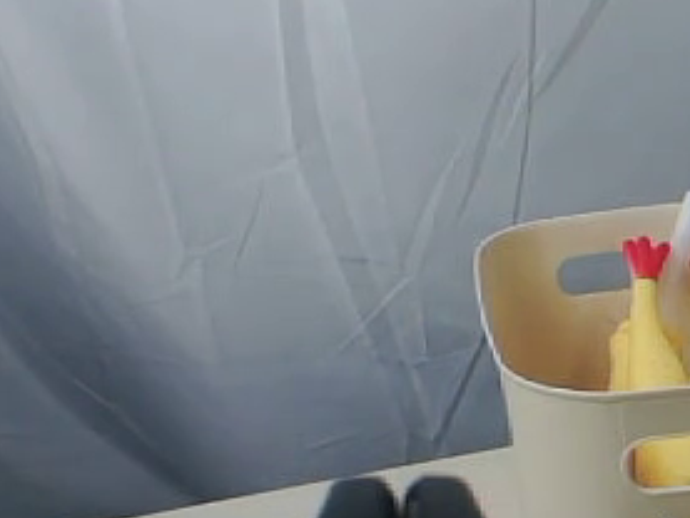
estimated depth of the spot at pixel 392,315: 91.9 cm
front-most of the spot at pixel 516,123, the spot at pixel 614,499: the spot at pixel 614,499
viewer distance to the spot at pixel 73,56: 84.8 cm
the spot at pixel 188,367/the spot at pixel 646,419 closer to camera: the spot at pixel 646,419
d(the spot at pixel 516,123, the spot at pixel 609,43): 8.4 cm
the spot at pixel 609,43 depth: 84.8 cm
